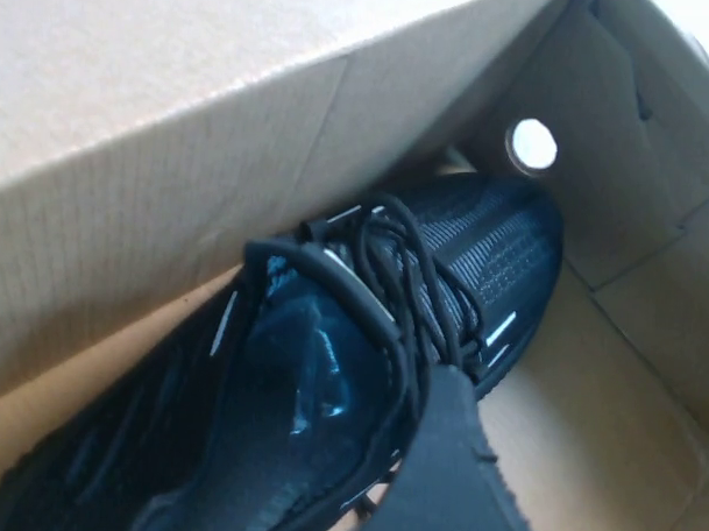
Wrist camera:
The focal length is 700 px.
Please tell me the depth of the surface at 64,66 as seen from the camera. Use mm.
187 mm, roughly.
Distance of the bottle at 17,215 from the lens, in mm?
I don't see any bottle in this image.
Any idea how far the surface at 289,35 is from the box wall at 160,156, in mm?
It comes to 58 mm.
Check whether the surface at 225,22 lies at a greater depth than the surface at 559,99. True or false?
False.
